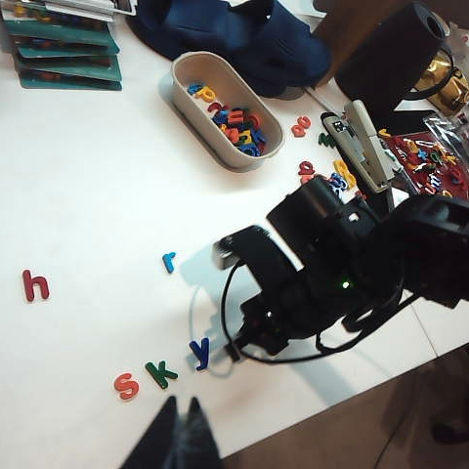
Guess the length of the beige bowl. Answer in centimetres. 18.7cm
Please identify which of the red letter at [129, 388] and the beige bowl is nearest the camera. the red letter
